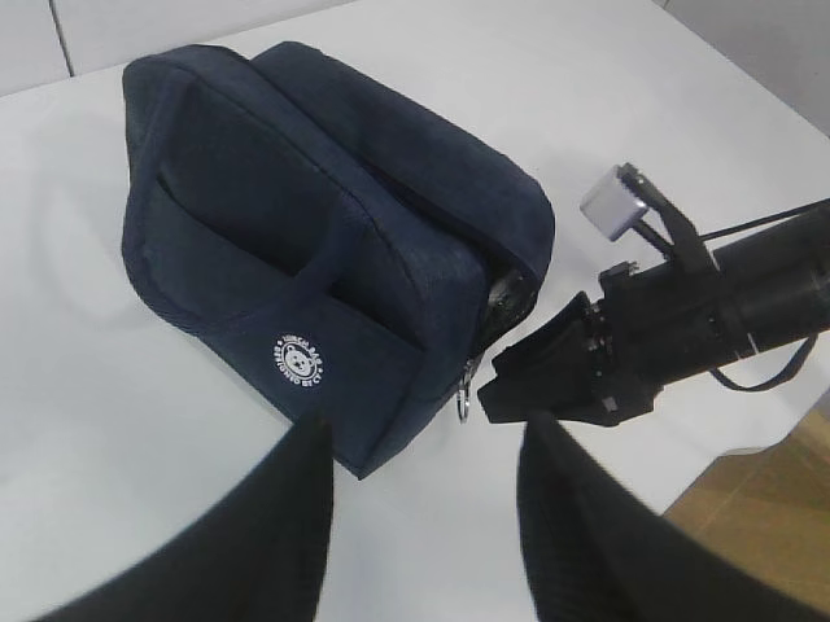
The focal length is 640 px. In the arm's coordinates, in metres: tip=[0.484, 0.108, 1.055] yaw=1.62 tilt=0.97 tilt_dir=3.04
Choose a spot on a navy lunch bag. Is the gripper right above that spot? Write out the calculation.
Navy lunch bag: at (298, 220)
Spot straight below the gripper: below the image
Gap right in the image ≈ -0.032 m
Gap up in the image ≈ 0.157 m
Image right, in the arm's axes = (cos(yaw), sin(yaw)) = (cos(1.62), sin(1.62)) = (-0.049, 0.999)
Image up, in the arm's axes = (-sin(yaw), cos(yaw)) = (-0.999, -0.049)
Move = gap right × image right + gap up × image up = -0.032 × (-0.049, 0.999) + 0.157 × (-0.999, -0.049) = (-0.155, -0.040) m
New position = tip + move = (0.484, 0.108) + (-0.155, -0.040) = (0.329, 0.068) m
Distance to move = √((-0.155)² + (-0.040)²) = 0.160 m
Lined up (within 0.02 m)? 0.160 ≥ 0.02, so no
